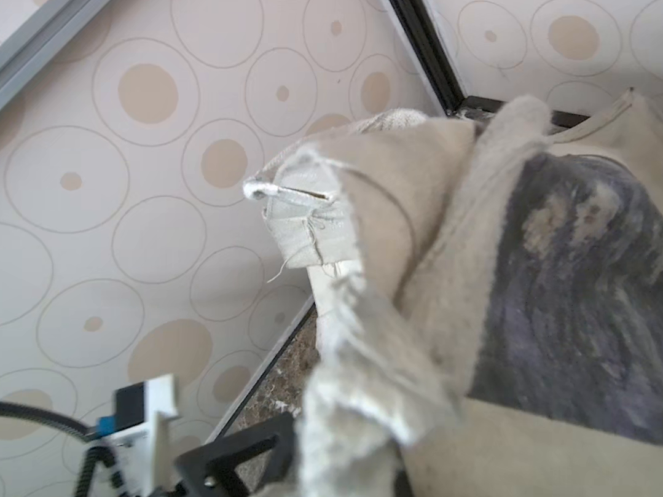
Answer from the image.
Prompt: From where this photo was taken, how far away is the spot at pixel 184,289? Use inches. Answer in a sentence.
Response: Relative to the camera, the spot at pixel 184,289 sits at a depth of 21.4 in.

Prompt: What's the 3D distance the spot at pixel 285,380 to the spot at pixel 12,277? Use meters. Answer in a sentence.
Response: A string stretched from the spot at pixel 285,380 to the spot at pixel 12,277 would measure 0.320 m.

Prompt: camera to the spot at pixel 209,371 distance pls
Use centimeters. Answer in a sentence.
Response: Seen from the camera, the spot at pixel 209,371 lies at a depth of 61.4 cm.

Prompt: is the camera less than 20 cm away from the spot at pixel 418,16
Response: no

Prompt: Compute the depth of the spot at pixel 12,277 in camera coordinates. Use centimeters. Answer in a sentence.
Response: From where the picture was taken, the spot at pixel 12,277 is about 43.4 cm away.

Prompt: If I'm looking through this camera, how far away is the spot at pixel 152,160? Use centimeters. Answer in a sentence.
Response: The camera is separated from the spot at pixel 152,160 by 46.2 cm.

